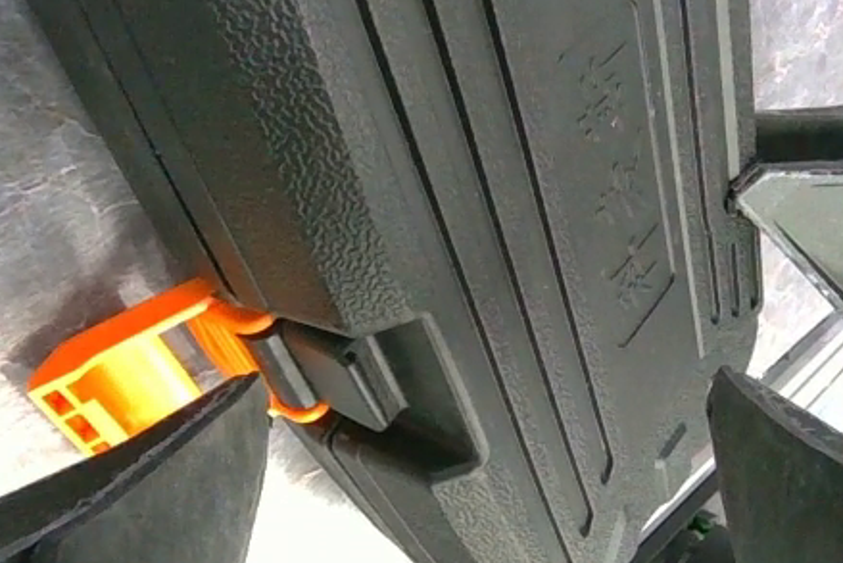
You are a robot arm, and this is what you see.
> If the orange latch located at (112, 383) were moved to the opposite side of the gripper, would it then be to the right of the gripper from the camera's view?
Yes
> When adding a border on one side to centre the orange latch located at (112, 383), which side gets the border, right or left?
Left
